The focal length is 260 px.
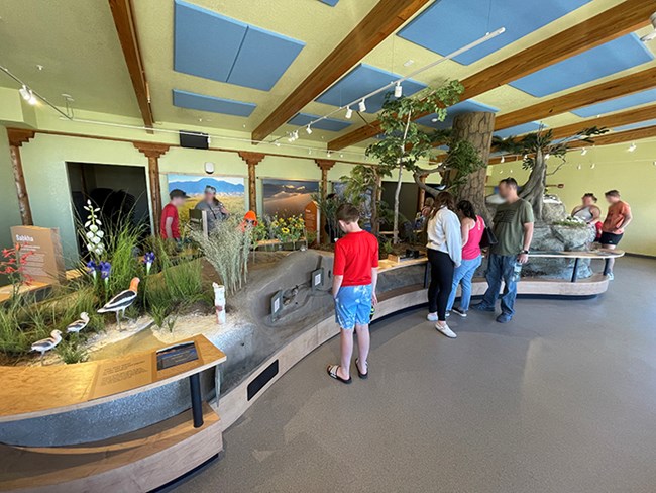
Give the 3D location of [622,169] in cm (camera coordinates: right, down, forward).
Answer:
(904, -237, 787)

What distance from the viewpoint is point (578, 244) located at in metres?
4.54

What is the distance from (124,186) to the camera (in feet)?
23.1

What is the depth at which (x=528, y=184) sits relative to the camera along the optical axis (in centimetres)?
502

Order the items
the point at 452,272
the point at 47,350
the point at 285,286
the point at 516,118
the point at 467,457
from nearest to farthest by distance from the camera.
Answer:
the point at 47,350 → the point at 467,457 → the point at 285,286 → the point at 452,272 → the point at 516,118

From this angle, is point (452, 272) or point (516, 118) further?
point (516, 118)

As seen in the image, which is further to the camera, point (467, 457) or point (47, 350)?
point (467, 457)

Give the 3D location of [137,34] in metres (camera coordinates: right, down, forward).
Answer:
(-1.96, -2.17, 2.63)

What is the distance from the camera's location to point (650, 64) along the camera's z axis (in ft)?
11.1

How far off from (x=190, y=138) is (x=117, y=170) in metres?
2.68

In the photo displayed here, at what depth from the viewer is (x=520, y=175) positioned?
10.5 meters

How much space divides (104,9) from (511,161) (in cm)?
1211

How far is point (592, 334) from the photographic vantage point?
304cm

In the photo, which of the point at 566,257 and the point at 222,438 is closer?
the point at 222,438

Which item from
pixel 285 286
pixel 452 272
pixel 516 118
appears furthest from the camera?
pixel 516 118

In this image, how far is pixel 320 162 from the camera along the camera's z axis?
7945 mm

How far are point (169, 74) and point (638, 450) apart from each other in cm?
583

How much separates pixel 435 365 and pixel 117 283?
2.74 m

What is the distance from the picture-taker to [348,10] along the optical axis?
92.3 inches

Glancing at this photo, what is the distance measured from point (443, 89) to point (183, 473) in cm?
457

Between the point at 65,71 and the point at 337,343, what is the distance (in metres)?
4.96

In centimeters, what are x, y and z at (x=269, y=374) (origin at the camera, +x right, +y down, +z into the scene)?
(-47, 102, 205)

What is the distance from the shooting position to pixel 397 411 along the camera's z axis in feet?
6.18
